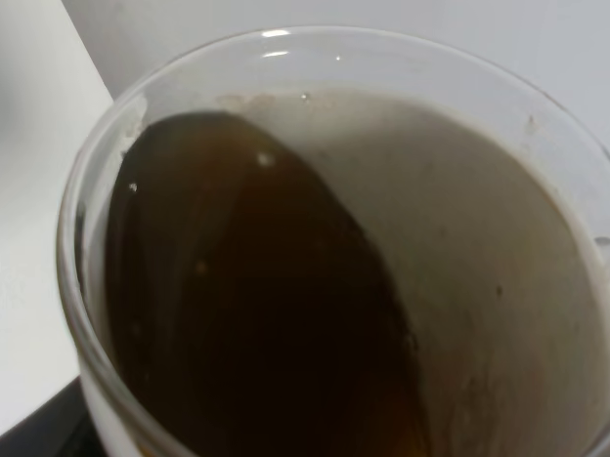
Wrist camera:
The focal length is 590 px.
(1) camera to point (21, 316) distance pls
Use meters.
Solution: Roughly 0.235 meters.
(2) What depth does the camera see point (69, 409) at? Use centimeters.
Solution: 9.5 centimeters, roughly.
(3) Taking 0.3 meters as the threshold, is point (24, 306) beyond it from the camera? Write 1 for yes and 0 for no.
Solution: 0
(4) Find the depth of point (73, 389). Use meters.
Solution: Point (73, 389) sits about 0.098 meters away.
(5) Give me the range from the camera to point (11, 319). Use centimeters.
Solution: Around 23.0 centimeters.
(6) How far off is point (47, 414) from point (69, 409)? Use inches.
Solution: It's about 0.2 inches.
